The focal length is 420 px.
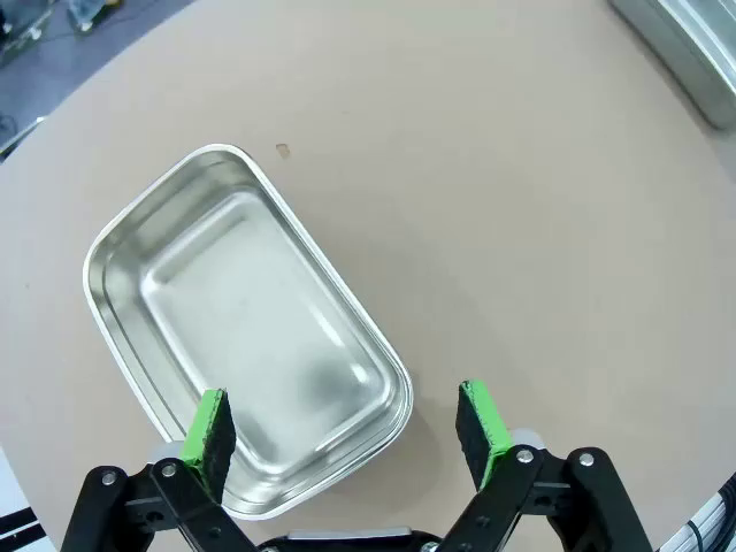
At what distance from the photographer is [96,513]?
0.072 metres

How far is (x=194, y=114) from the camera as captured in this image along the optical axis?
271 millimetres

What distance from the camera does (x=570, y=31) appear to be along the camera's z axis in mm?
251

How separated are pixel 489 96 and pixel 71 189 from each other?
0.325m

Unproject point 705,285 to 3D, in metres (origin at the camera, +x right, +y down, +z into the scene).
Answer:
(0.248, 0.000, 0.226)

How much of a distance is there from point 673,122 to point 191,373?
39.4 centimetres

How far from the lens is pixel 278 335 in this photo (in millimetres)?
249

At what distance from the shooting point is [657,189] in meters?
0.235

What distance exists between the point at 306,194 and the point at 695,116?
0.313m

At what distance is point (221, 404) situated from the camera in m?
0.130

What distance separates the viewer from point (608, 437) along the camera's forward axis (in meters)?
0.224

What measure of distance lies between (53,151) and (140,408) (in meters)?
0.236

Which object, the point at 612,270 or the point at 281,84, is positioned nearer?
the point at 612,270

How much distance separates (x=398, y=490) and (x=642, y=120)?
30.8cm

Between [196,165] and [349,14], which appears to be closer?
[196,165]

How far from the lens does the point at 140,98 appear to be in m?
0.278

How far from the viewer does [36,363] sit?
0.874 ft

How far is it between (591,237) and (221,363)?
249 millimetres

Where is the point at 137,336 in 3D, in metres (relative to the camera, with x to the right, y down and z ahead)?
(-0.145, 0.033, 0.246)

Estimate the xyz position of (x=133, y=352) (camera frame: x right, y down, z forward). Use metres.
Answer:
(-0.131, 0.039, 0.216)

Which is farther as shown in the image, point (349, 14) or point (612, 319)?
point (349, 14)
